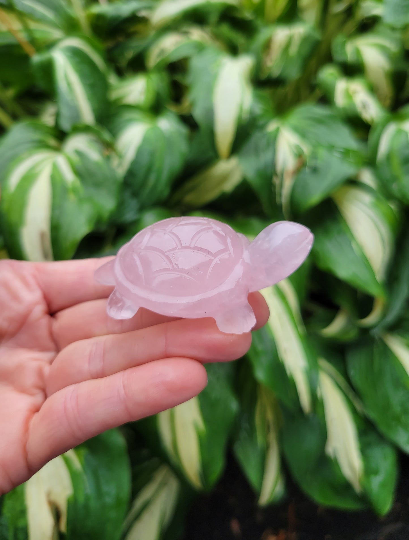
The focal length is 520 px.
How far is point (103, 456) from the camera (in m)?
0.214
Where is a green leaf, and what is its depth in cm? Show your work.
Pixel: (339, 450)
Opposite edges: (320, 360), (380, 514)
Size in pixels = √((380 − 320)² + (514 − 360)²) = 165 px
Real size ≈ 7.9 cm
Distance from the camera = focal length × real size ÷ size in pixels = 520 × 7.9 ÷ 165 = 24.9 cm
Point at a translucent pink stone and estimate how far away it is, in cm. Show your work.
Pixel: (202, 269)
Opposite edges: (97, 280), (307, 254)
Size in pixels = √((307 − 97)² + (280 − 254)²) = 212 px
Real size ≈ 7.6 cm
Distance from the camera = focal length × real size ÷ size in pixels = 520 × 7.6 ÷ 212 = 18.6 cm
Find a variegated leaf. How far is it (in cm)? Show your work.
Pixel: (259, 440)
Opposite edges: (247, 366), (267, 504)
Size in pixels = √((267 − 247)² + (504 − 366)²) = 139 px
Real size ≈ 6.9 cm
Distance from the camera = focal length × real size ÷ size in pixels = 520 × 6.9 ÷ 139 = 25.8 cm
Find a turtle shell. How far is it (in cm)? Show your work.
Pixel: (181, 256)
Opposite edges: (117, 267), (243, 247)
Size in pixels = √((243 − 117)² + (267 − 247)²) = 128 px
Real size ≈ 4.6 cm
Distance from the camera = focal length × real size ÷ size in pixels = 520 × 4.6 ÷ 128 = 18.7 cm
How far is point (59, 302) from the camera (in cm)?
22.5
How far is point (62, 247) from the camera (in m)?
0.223
